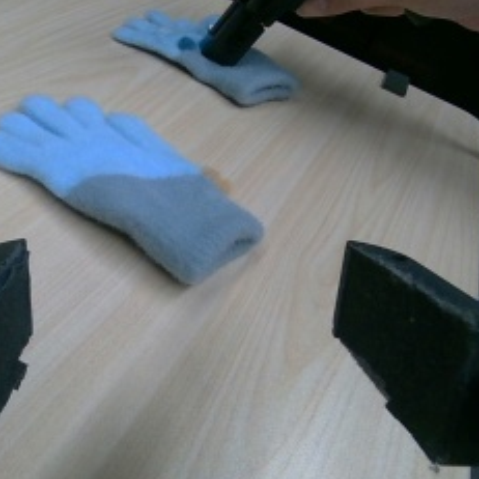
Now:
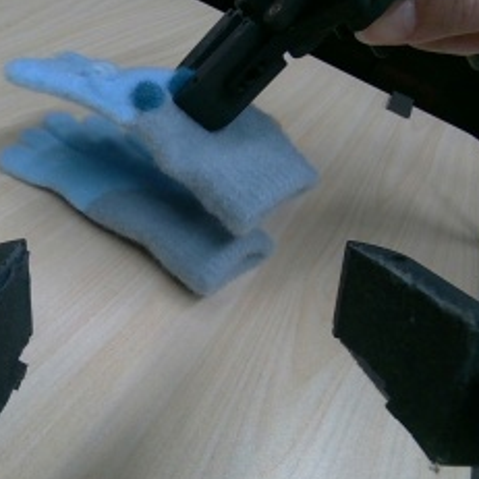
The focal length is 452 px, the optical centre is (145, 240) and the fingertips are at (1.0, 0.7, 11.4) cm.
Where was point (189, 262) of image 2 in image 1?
[175, 250]
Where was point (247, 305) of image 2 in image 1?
[237, 294]
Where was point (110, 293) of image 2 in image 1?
[92, 284]
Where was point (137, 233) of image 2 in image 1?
[120, 220]
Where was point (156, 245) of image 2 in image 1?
[140, 233]
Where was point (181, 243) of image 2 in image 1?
[166, 230]
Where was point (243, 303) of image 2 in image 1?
[232, 292]
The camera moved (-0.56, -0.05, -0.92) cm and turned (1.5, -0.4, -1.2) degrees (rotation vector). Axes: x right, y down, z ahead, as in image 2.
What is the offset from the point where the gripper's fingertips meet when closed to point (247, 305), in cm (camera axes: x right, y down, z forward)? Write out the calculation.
Match in image 1: (237, 294)
Lens distortion: small
Corrected for the turn = (237, 294) rotated by (-1.5, 0.4, 1.2) degrees = (239, 308)
Shift in x = 239 − 247 = -8 px, too small to triangulate
Estimated depth ≈ 19.5 cm
Right of the camera = (x − centre x) × depth / focal length = (247 − 145) × 19.5 / 452 = 4.4 cm
Down from the camera = (y − centre y) × depth / focal length = (305 − 240) × 19.5 / 452 = 2.8 cm
From the fingertips = (right, down, depth) − fingertips = (4.4, 2.8, 19.5) − (1.0, 0.7, 11.4) = (3.4, 2.1, 8.1) cm
Would the fingertips close on that exact spot? no
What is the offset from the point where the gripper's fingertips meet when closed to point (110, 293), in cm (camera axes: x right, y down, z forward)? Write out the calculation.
Match in image 1: (92, 284)
Lens distortion: small
Corrected for the turn = (92, 284) rotated by (-1.5, 0.4, 1.2) degrees = (94, 295)
Shift in x = 94 − 110 = -16 px
Pixels from centre = 94 − 145 = -51 px
Depth = (focal length × move right − pixels from centre × move ahead) / shift = (452 × (-0.56) − (-51) × (-0.92)) / (-16) = (-253.12 − 46.92) / (-16) = -300.04 / (-16) = 18.8 cm
Right of the camera = (x − centre x) × depth / focal length = (110 − 145) × 18.8 / 452 = -1.5 cm
Down from the camera = (y − centre y) × depth / focal length = (293 − 240) × 18.8 / 452 = 2.2 cm
From the fingertips = (right, down, depth) − fingertips = (-1.5, 2.2, 18.8) − (1.0, 0.7, 11.4) = (-2.5, 1.5, 7.4) cm
Would the fingertips close on that exact spot? no
